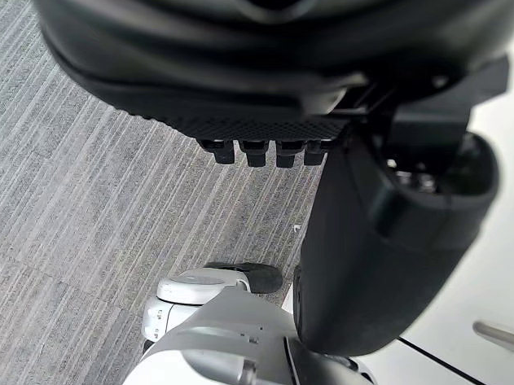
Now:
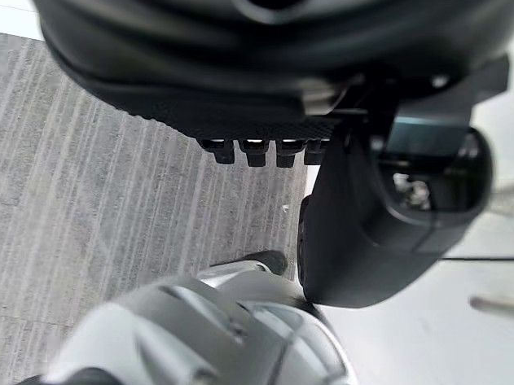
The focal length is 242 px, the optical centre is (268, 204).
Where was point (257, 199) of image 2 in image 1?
[271, 211]
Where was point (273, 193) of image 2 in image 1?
[288, 210]
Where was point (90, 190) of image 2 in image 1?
[118, 161]
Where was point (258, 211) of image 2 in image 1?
[268, 223]
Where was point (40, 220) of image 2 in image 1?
[65, 176]
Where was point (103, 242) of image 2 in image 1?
[115, 213]
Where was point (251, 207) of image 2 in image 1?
[262, 218]
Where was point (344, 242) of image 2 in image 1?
on the gripper
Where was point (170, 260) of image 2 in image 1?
[172, 247]
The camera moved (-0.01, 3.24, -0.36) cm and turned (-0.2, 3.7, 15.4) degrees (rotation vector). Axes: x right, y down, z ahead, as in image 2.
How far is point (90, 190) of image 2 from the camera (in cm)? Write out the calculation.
In image 1: (118, 161)
Lens distortion: small
Without the rotation = (118, 161) rotated by (0.2, -3.7, -15.4) degrees = (89, 204)
Parallax in y = 204 − 190 = 14 px
Pixels from centre = 204 − 204 = 0 px
Depth = (focal length × move down − pixels from centre × move ahead) / parallax = (242 × 3.24 − 0 × (-0.36)) / 14 = (784.08 − 0) / 14 = 784.08 / 14 = 56.0 cm
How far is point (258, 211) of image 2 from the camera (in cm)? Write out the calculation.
In image 1: (268, 223)
Lens distortion: small
Without the rotation = (268, 223) rotated by (0.2, -3.7, -15.4) degrees = (257, 224)
Parallax in y = 224 − 211 = 13 px
Pixels from centre = 224 − 204 = 20 px
Depth = (focal length × move down − pixels from centre × move ahead) / parallax = (242 × 3.24 − 20 × (-0.36)) / 13 = (784.08 − (-7.2)) / 13 = 791.28 / 13 = 60.9 cm
